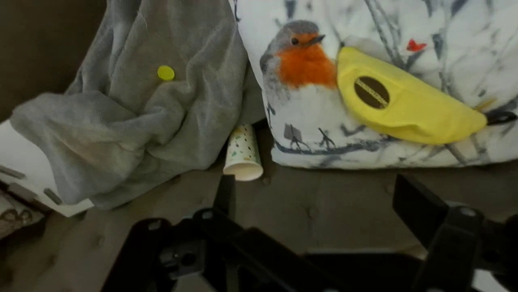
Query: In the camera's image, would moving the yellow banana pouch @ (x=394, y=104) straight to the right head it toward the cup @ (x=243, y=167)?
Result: no
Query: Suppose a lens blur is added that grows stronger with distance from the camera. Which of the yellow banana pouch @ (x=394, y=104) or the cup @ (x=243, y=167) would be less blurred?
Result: the yellow banana pouch
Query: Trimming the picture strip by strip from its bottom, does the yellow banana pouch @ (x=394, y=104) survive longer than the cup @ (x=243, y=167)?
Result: yes
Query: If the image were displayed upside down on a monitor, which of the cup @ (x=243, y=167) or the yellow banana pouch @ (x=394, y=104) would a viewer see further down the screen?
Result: the yellow banana pouch
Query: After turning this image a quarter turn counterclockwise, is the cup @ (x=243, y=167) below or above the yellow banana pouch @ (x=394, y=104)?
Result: below
